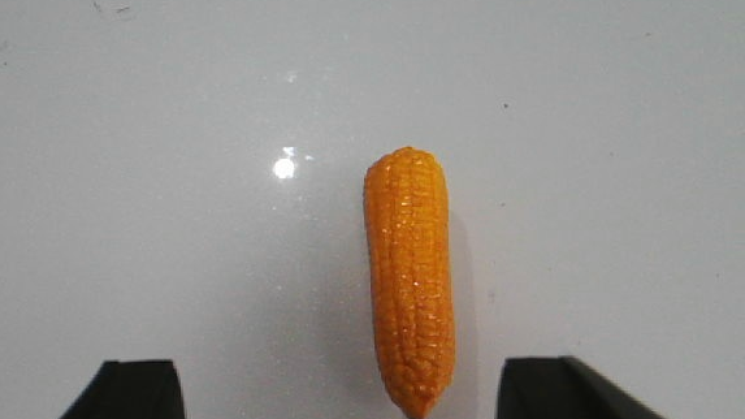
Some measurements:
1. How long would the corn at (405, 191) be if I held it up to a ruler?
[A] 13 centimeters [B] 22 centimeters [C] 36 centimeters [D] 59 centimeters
A
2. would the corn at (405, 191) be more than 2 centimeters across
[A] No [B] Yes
B
